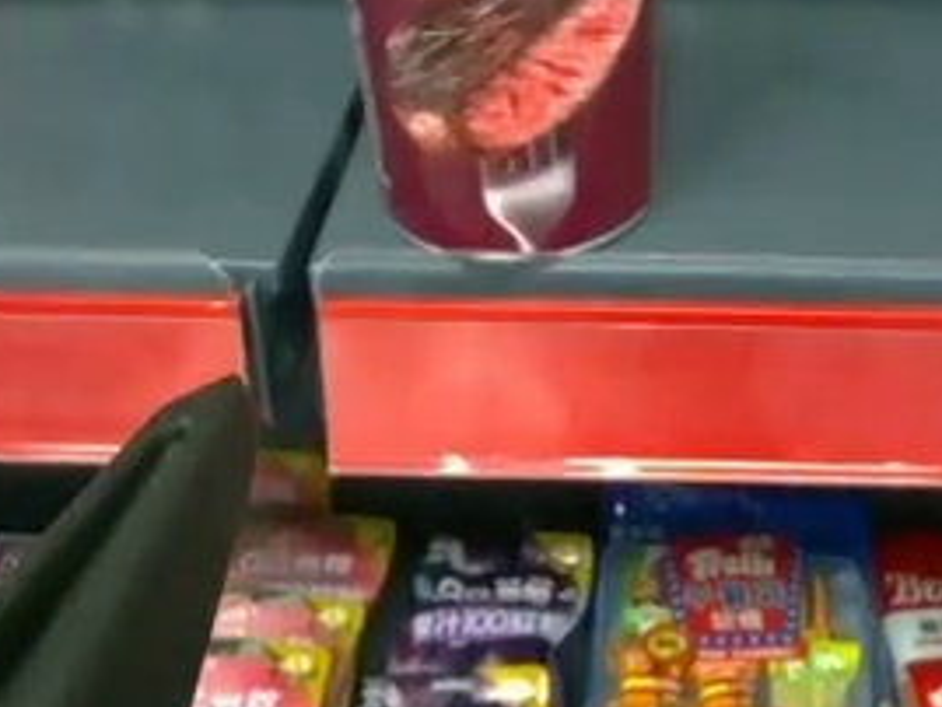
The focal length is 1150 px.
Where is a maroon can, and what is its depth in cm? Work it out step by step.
Location: (492, 36)
Edge pixels: (358, 42), (653, 42)
Apparent size = 653 − 358 = 295 px
True size ≈ 6.0 cm
Distance from the camera = focal length × true size ÷ apparent size = 1150 × 6.0 ÷ 295 = 23.4 cm
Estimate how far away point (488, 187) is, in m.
0.243
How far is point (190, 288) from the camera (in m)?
0.259
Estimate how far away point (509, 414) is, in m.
0.257
